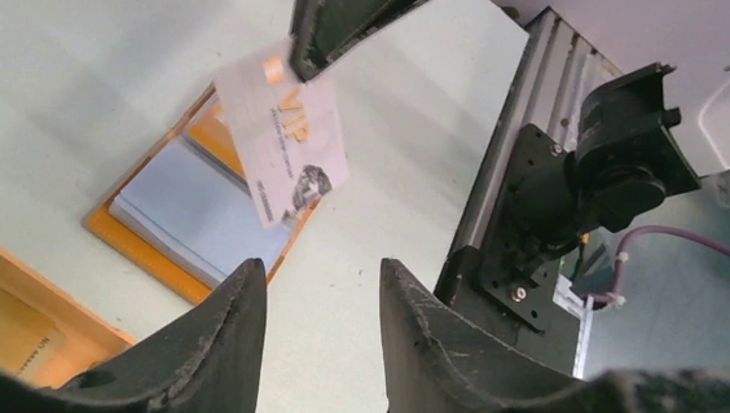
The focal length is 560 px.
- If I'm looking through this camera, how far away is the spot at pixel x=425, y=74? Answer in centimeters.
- Around 50.3 centimeters.
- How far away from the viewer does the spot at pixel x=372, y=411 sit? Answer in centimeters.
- Around 34.0 centimeters.
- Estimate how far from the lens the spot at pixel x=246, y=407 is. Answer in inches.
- Around 4.2 inches.
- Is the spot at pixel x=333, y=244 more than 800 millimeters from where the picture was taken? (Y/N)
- N.
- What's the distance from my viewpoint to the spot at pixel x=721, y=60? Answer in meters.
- Around 0.352 meters.
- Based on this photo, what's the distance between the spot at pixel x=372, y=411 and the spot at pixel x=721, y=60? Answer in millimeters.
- Around 303 millimeters.
